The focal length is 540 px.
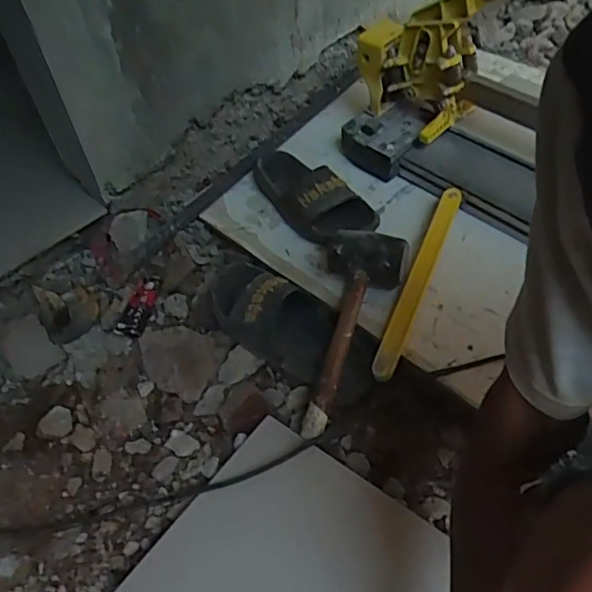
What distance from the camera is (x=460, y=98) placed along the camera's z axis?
33.51 inches

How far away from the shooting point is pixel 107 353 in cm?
78.6

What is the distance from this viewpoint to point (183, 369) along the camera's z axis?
0.752m

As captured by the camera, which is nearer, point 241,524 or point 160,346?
point 241,524

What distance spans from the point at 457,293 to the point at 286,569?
42.2 cm

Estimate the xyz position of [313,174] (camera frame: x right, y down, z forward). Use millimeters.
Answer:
(28, -194, 868)

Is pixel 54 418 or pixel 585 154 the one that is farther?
pixel 54 418

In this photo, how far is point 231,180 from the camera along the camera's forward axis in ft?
3.398

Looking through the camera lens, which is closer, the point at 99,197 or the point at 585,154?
the point at 585,154

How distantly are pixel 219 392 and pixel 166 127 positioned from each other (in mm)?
441

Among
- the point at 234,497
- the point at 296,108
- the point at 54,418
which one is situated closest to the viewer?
the point at 234,497

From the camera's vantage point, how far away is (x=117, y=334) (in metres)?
0.793

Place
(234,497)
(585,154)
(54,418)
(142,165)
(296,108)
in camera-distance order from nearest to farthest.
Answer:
(585,154)
(234,497)
(54,418)
(142,165)
(296,108)

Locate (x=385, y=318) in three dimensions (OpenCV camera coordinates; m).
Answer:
(0.123, 0.030, 0.750)

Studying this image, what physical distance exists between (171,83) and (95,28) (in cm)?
13.5

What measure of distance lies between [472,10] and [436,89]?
6.56 inches

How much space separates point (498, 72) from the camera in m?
1.129

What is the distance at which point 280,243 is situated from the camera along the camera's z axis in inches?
34.15

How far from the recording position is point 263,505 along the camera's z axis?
0.639 meters

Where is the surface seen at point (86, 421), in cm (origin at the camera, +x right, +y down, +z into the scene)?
(-27.9, 16.8, 72.6)

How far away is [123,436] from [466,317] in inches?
19.14

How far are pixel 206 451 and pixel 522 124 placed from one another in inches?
28.83

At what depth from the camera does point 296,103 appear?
1106 mm
